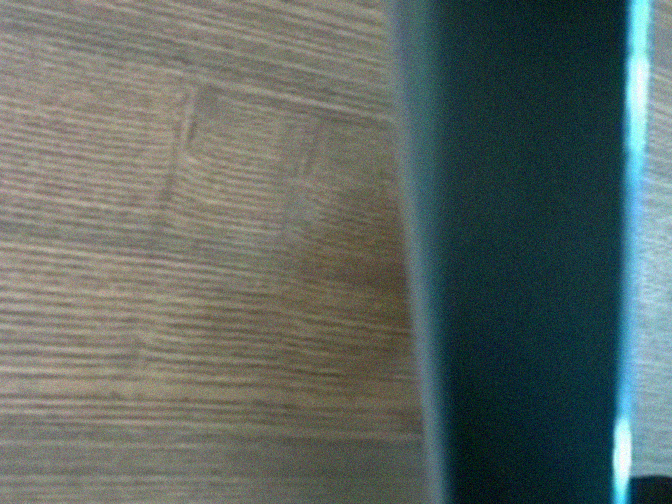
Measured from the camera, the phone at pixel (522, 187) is 4.3 cm away.
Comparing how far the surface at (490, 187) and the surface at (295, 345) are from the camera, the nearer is the surface at (490, 187).
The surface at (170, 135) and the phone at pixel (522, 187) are 25.2 cm apart.
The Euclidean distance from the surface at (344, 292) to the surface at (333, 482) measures 6.6 cm.
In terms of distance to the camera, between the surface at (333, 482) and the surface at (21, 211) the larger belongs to the surface at (333, 482).
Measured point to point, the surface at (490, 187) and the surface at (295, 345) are 27.4 cm apart.
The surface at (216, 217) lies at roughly 29.6 cm from the camera.
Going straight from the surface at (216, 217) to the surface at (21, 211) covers 5.1 cm.
